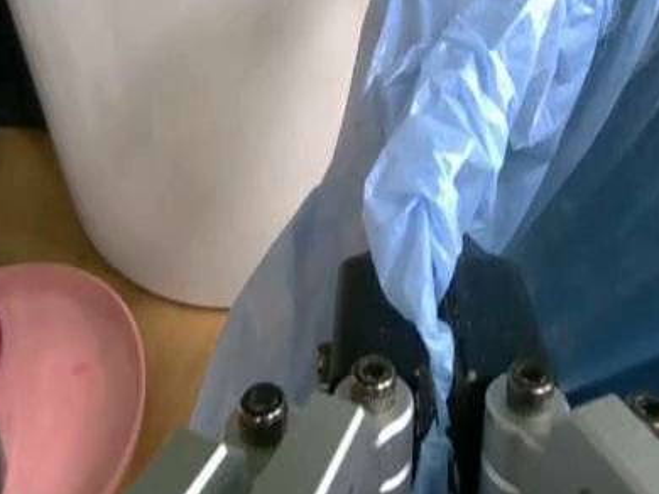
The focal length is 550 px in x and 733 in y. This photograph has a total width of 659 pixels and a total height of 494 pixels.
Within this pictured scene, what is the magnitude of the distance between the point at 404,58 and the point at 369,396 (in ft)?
0.20

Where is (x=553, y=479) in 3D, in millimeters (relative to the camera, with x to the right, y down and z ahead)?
(34, 26, 80)

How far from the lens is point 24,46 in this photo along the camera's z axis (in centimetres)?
43.8

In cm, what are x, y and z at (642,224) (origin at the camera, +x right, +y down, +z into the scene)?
(12.1, -0.7, 20.0)

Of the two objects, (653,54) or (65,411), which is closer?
(653,54)

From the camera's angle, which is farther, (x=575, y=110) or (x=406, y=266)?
(x=575, y=110)

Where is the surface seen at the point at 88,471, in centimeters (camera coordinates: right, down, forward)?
(-18.8, 13.2, 44.3)

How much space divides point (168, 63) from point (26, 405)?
0.831ft

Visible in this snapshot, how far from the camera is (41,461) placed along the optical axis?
1.470ft

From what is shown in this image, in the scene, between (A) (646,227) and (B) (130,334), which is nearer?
(A) (646,227)

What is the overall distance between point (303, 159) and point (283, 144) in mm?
24

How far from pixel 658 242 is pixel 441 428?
5.86 inches

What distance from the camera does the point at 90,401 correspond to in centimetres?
47.3

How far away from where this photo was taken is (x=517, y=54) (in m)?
0.11

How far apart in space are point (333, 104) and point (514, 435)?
36.0 cm

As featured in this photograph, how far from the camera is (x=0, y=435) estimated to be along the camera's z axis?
430 millimetres

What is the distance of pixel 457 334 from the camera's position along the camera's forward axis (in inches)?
4.01

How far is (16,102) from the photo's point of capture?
60.8 cm

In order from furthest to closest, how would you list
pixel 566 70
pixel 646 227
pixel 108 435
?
pixel 108 435 > pixel 646 227 > pixel 566 70

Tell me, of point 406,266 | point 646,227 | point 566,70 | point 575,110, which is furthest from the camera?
point 646,227

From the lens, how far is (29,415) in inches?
18.25

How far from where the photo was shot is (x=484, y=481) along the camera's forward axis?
0.301ft

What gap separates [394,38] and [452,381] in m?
0.06
